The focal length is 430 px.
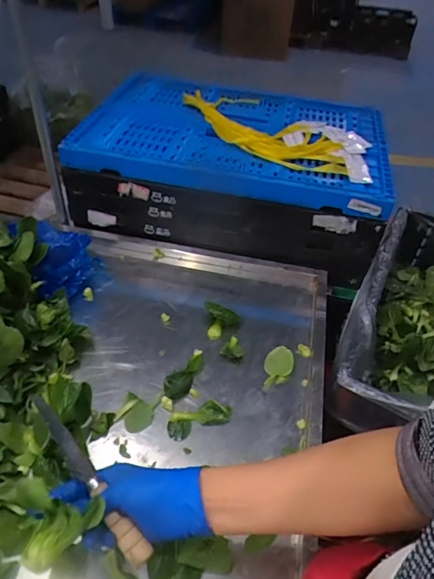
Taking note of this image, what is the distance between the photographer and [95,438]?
0.58m

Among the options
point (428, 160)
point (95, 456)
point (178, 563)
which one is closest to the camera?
point (178, 563)

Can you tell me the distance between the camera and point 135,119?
2.728ft

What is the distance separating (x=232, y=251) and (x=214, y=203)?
0.10m

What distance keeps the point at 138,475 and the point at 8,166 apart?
195.9cm

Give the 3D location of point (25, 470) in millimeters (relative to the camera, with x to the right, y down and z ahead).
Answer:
(-239, 226, 532)

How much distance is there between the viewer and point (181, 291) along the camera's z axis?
3.011 feet

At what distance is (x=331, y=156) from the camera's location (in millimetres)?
738

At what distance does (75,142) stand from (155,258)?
247mm

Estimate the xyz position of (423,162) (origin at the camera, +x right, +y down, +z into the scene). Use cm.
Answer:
(101.8, -62.8, 210.2)

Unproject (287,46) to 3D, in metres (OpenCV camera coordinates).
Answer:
(0.382, -1.310, 2.298)

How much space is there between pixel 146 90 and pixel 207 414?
691 millimetres

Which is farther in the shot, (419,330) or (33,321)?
(419,330)

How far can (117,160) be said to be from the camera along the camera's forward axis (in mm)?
728

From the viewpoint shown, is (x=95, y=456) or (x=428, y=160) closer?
(x=95, y=456)

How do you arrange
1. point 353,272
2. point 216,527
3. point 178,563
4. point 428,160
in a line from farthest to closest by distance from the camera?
point 428,160 > point 353,272 > point 178,563 > point 216,527

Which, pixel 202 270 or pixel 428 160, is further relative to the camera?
pixel 428 160

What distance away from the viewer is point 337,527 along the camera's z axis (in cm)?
38.4

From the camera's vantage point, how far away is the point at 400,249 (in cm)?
103.3

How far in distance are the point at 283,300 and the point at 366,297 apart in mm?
153

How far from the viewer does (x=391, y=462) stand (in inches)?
14.70

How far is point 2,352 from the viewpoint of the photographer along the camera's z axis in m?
0.53

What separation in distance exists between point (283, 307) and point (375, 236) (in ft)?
0.80
